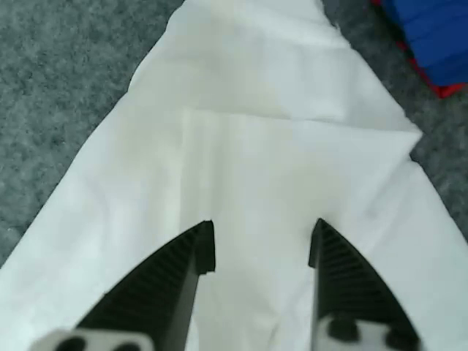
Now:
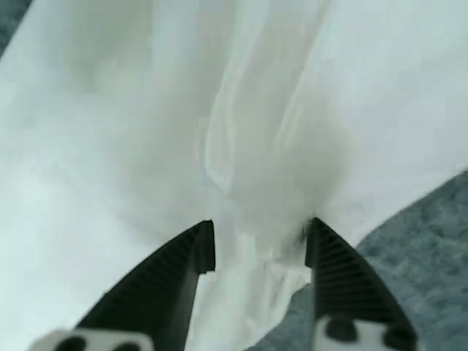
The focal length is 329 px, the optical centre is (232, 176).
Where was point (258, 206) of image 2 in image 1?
[202, 333]
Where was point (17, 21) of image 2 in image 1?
[34, 215]
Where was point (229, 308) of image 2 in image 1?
out of view
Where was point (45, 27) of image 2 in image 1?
[52, 217]
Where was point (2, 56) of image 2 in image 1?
[23, 237]
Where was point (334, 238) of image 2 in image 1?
on the gripper
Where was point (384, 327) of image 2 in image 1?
on the gripper
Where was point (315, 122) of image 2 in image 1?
[236, 263]
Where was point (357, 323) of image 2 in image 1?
on the gripper
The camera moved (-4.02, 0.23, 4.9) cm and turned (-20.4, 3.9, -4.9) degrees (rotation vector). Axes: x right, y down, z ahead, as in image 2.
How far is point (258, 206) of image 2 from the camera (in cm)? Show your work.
Same point in image 1: (202, 333)
Lens distortion: small
Without the rotation = (202, 333) rotated by (20.4, -3.9, 4.9) degrees = (175, 203)
Parallax in x = 175 − 258 = -83 px
Pixels from centre = 175 − 232 = -57 px
Depth = (focal length × move right − pixels from centre × move ahead) ÷ parallax = (329 × (-4.02) − (-57) × 4.9) ÷ (-83) = (-1322.58 − (-279.3)) ÷ (-83) = -1043.28 ÷ (-83) = 12.6 cm
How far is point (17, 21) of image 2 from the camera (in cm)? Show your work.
Same point in image 1: (34, 215)
Lens distortion: small
Without the rotation = (34, 215) rotated by (20.4, -3.9, 4.9) degrees = (-3, 75)
Parallax in y = 75 − 21 = 54 px
Pixels from centre = 75 − 176 = -101 px
Depth = (focal length × move down − pixels from centre × move ahead) ÷ parallax = (329 × 0.23 − (-101) × 4.9) ÷ 54 = (75.67 − (-494.9)) ÷ 54 = 570.57 ÷ 54 = 10.6 cm
